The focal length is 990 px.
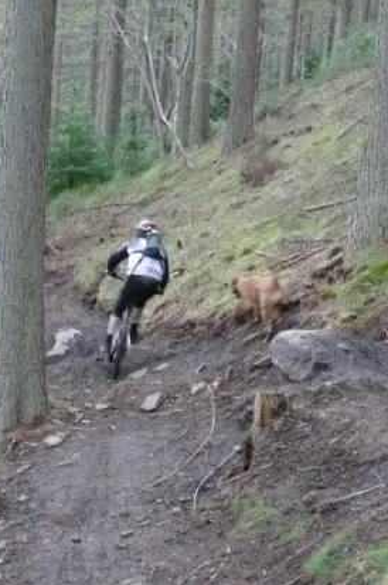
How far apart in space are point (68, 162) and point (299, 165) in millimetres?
10283

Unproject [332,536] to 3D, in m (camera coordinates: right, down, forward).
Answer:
(0.85, 1.49, 6.05)

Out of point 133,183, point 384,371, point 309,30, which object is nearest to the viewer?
point 384,371

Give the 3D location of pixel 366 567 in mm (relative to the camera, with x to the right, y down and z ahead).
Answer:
(934, 1492, 5342)

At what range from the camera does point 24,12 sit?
31.3 ft

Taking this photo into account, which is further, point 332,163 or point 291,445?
point 332,163

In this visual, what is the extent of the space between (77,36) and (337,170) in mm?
25995

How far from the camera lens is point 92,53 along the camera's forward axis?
40742 mm

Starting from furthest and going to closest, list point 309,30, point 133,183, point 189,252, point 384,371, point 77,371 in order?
point 309,30 → point 133,183 → point 189,252 → point 77,371 → point 384,371

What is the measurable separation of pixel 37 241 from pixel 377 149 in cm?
379

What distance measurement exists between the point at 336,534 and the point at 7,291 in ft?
16.4

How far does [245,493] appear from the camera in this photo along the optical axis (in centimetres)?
731

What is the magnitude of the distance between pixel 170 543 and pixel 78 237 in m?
14.3

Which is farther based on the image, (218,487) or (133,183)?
(133,183)

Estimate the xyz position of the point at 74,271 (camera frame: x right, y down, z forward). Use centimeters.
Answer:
(-220, -39, 1847)

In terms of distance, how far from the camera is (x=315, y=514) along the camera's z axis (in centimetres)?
647

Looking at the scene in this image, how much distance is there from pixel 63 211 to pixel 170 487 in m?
16.0

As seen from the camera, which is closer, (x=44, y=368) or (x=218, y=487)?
(x=218, y=487)

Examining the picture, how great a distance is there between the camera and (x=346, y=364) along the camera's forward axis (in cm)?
819

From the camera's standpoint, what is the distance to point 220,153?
826 inches

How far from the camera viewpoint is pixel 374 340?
8948mm

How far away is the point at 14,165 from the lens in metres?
9.79

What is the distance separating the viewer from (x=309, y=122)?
63.3 feet
